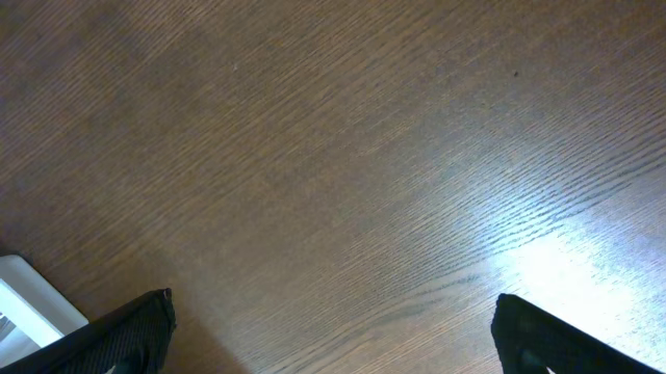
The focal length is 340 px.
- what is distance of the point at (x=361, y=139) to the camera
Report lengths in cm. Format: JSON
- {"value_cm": 23.4}
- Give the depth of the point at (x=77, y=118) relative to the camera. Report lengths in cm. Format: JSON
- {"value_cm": 23.3}
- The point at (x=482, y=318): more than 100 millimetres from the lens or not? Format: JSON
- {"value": true}
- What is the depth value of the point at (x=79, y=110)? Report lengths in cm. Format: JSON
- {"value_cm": 23.2}
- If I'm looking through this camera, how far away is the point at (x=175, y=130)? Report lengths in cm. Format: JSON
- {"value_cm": 23.4}
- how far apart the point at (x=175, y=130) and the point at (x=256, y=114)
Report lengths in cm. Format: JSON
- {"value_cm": 5.8}
